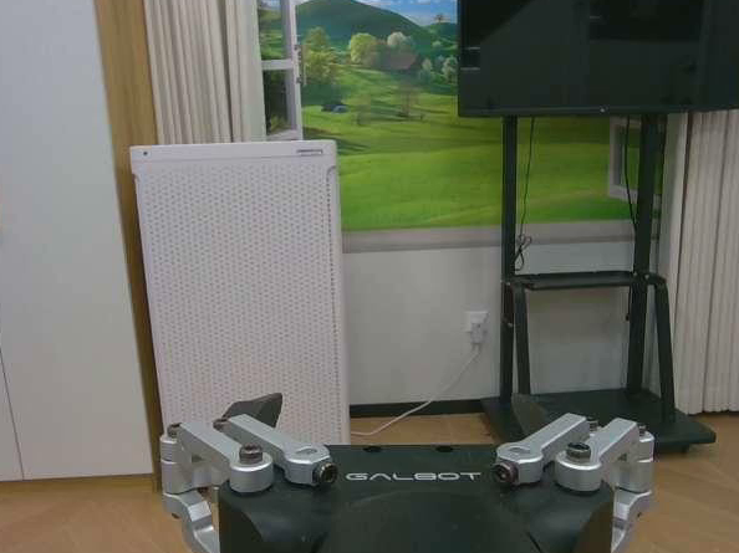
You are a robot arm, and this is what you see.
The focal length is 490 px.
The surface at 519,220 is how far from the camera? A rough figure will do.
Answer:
1.9 m
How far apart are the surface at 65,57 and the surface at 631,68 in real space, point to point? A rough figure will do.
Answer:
1.7 m
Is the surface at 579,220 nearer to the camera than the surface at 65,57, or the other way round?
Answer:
The surface at 65,57
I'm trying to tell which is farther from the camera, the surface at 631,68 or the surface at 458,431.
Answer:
The surface at 458,431
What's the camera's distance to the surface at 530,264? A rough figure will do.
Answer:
1.9 m
